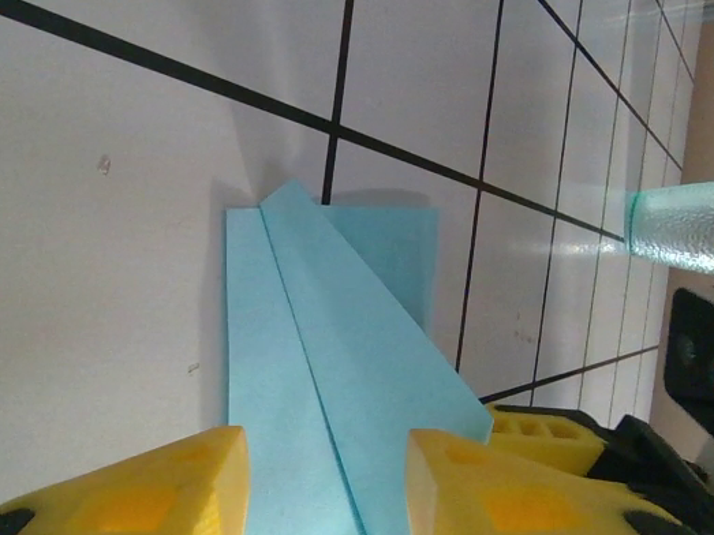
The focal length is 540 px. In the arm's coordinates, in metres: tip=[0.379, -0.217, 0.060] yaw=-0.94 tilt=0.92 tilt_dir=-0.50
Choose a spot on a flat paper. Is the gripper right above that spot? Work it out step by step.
Flat paper: at (333, 337)
Spot straight below the gripper: (160, 387)
Offset right in the image ≈ 0.054 m
Offset up in the image ≈ 0.003 m
Image right, in the arm's axes = (cos(yaw), sin(yaw)) = (cos(-0.94), sin(-0.94)) = (0.590, -0.808)
Image up, in the arm's axes = (-sin(yaw), cos(yaw)) = (0.808, 0.590)
Move = offset right × image right + offset up × image up = 0.054 × (0.590, -0.808) + 0.003 × (0.808, 0.590) = (0.034, -0.042) m
Goal = tip + move = (0.379, -0.217) + (0.034, -0.042) = (0.413, -0.259) m
Distance to move = √(0.034² + (-0.042)²) = 0.054 m
Lined up (within 0.02 m)? 0.054 ≥ 0.02, so no
